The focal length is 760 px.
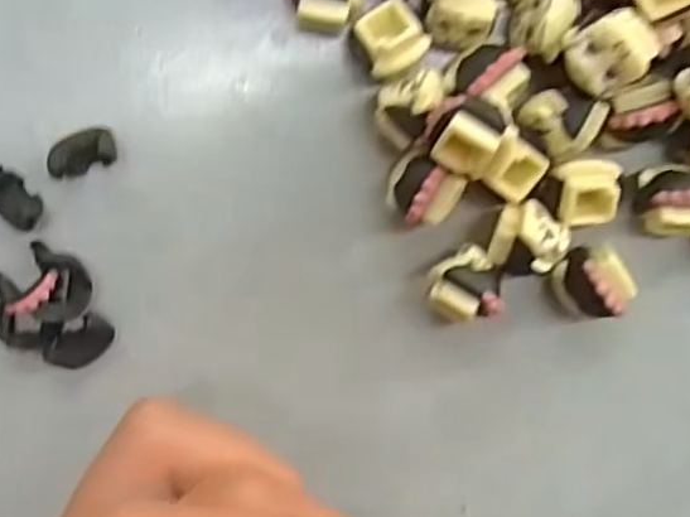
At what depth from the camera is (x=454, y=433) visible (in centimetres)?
18.6

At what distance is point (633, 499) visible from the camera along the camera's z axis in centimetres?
19.1

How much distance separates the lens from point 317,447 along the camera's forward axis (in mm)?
183

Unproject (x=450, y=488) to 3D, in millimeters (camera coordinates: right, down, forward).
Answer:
(25, 55, 189)

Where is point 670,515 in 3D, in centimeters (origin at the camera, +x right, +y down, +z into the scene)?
(7.8, 6.2, 19.4)

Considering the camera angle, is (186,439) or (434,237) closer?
(186,439)

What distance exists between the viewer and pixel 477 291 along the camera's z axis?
0.166 meters

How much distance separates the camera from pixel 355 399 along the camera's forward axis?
0.600ft

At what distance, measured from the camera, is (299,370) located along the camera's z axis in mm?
180

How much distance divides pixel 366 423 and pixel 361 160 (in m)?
0.062

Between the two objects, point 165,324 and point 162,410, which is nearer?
point 162,410

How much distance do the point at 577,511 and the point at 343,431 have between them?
2.30 inches

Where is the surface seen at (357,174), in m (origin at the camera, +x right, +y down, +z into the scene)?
(0.003, -0.019, 0.176)

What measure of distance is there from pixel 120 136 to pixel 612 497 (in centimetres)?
14.4

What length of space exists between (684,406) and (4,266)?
0.535 feet

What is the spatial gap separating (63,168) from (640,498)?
15.6 cm

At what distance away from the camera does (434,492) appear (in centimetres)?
18.8

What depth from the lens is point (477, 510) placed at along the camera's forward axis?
0.621 ft

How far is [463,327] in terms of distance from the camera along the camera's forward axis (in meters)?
0.182

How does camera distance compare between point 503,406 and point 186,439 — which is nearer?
point 186,439

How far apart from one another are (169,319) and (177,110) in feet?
0.161
